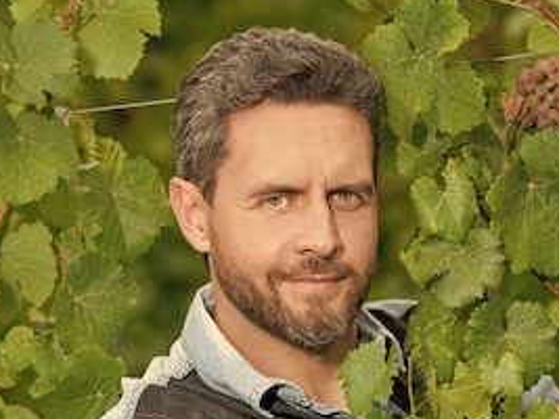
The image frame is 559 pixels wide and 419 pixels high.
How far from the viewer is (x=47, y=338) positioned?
264cm

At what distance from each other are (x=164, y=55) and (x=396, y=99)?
447cm

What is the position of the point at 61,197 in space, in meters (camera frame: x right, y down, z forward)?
(-0.28, -0.01, 2.63)

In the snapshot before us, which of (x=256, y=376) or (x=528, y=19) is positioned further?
(x=528, y=19)

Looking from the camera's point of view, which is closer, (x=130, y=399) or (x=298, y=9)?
(x=130, y=399)

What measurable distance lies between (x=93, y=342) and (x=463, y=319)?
53 centimetres

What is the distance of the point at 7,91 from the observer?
2.56m

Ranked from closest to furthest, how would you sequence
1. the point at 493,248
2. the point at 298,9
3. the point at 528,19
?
the point at 493,248 → the point at 528,19 → the point at 298,9

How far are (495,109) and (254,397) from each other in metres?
0.44

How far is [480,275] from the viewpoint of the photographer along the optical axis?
7.40 ft

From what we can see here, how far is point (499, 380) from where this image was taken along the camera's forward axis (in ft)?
7.05

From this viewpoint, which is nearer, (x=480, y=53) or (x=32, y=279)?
(x=32, y=279)

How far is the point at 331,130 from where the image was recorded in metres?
2.31

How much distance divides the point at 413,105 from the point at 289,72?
0.48ft

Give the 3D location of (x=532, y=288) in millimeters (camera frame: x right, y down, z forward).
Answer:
(299, 93, 2377)

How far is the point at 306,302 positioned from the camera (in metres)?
2.31

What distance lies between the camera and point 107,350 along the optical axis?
8.74 ft

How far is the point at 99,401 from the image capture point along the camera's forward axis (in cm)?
255

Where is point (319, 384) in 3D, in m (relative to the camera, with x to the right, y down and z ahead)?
(0.05, 0.21, 2.45)

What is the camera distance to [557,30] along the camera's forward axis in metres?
2.35

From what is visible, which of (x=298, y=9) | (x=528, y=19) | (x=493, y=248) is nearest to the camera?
(x=493, y=248)

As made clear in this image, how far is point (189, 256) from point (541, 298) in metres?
3.78

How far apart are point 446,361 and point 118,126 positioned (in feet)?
14.5
